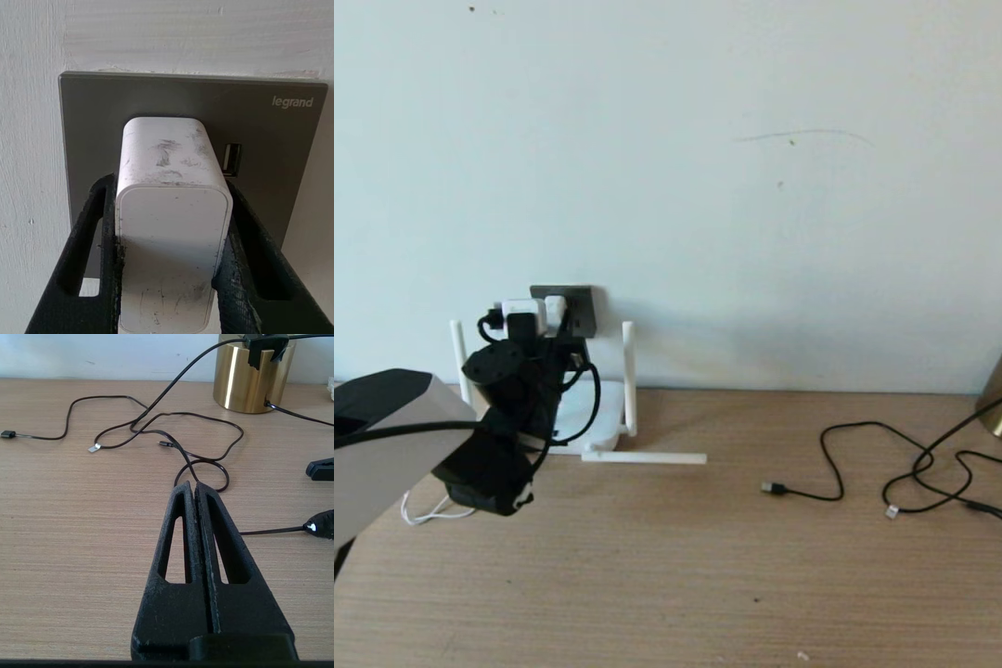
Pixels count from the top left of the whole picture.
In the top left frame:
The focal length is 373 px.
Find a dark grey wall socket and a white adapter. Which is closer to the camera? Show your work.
Dark grey wall socket: pixel (278, 152), depth ≈ 13.4 cm
White adapter: pixel (172, 221), depth ≈ 9.6 cm
Depths: 9.6 < 13.4
Answer: white adapter
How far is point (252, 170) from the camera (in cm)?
13.8
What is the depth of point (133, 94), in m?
0.128
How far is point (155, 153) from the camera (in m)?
0.105
